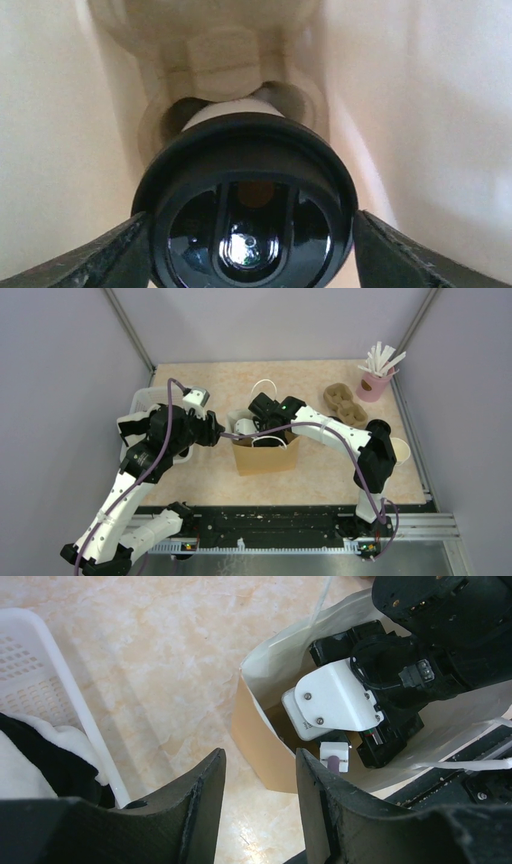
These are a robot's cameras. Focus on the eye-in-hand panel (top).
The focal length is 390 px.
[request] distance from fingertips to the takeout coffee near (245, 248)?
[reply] 1.2 cm, roughly.
